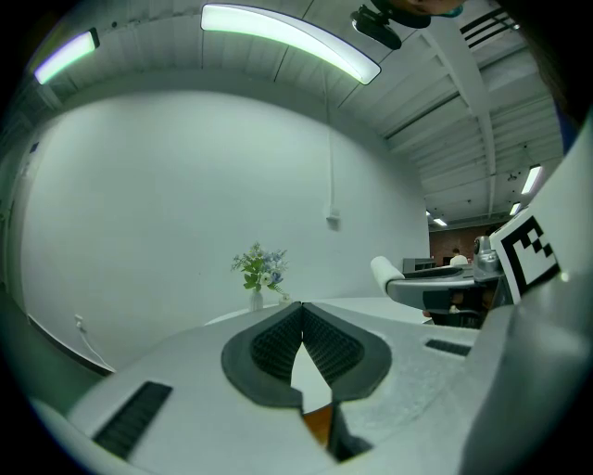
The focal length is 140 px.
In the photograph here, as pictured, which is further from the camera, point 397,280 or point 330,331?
point 397,280

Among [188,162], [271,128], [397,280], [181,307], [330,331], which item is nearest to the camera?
[330,331]

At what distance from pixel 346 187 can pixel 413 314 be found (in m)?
0.956

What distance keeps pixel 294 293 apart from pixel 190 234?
0.653 meters

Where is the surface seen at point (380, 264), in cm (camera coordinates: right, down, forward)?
(12.5, 4.5, 19.2)

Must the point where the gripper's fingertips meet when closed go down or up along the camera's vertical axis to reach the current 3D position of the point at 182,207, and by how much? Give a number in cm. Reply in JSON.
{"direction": "up", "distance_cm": 19.8}

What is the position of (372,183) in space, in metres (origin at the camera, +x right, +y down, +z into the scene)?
(0.707, -0.498, 1.200)

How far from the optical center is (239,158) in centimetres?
73.6

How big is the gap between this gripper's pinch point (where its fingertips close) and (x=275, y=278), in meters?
0.344

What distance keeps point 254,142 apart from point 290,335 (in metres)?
1.001

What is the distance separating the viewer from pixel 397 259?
4.143 feet

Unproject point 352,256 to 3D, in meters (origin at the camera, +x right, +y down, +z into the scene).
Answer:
(0.409, 0.158, 1.000)

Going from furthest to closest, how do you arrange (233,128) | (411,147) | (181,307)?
(411,147) → (233,128) → (181,307)

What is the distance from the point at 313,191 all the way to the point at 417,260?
1.360 metres

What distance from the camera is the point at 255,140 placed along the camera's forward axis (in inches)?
30.85

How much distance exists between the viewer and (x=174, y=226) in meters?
0.572

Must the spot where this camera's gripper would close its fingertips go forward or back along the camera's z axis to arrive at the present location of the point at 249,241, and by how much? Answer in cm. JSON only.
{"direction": "forward", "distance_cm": 61.4}

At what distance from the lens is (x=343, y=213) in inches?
39.44

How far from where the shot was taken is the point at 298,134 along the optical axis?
922 mm

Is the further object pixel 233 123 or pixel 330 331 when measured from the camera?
pixel 233 123

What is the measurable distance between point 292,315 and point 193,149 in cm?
98.0

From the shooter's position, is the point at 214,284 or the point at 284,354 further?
the point at 214,284

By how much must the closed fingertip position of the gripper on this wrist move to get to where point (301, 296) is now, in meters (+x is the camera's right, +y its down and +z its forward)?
(0.015, 0.317, 0.698)

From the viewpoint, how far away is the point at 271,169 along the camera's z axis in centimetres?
81.2

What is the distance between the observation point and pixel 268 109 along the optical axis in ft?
2.760

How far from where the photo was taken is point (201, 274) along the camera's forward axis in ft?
1.993

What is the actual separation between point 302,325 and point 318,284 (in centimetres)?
80.9
